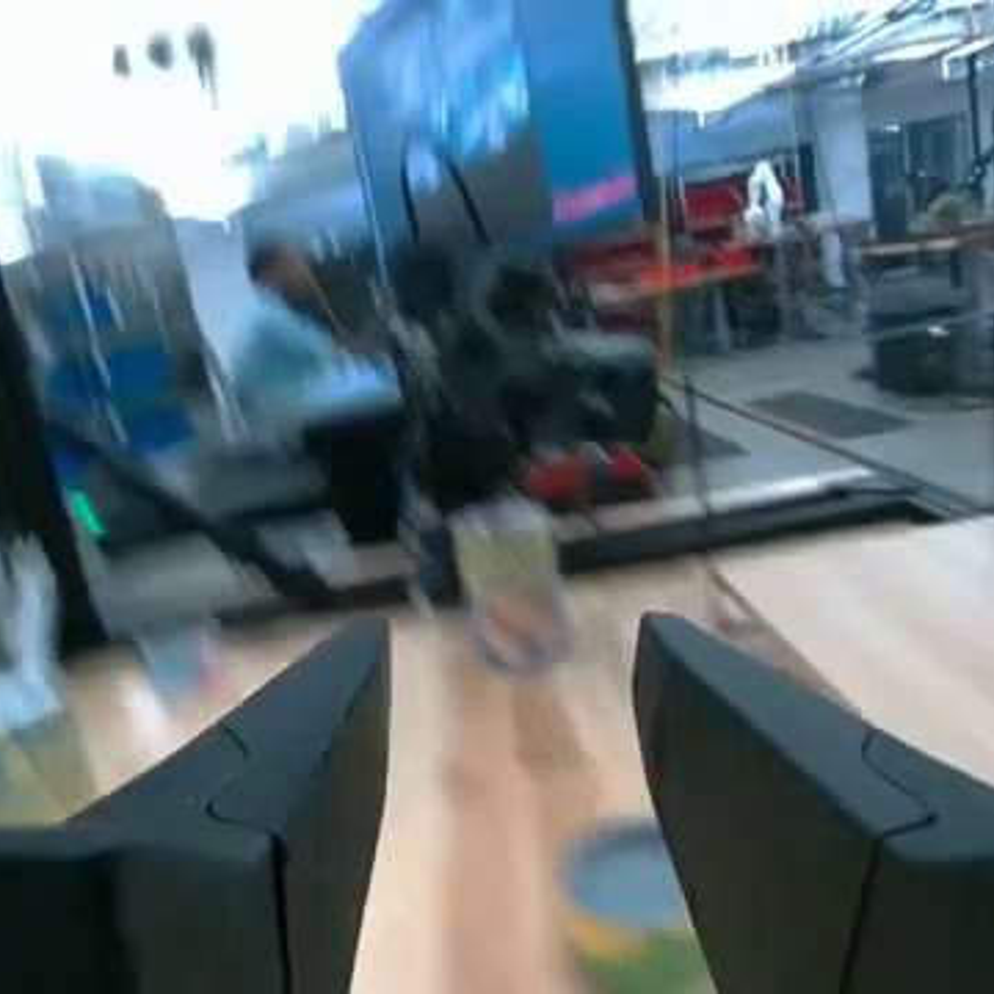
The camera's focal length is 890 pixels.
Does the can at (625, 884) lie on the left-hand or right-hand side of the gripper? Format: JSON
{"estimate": "right"}

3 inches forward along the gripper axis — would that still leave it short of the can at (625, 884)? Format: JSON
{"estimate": true}

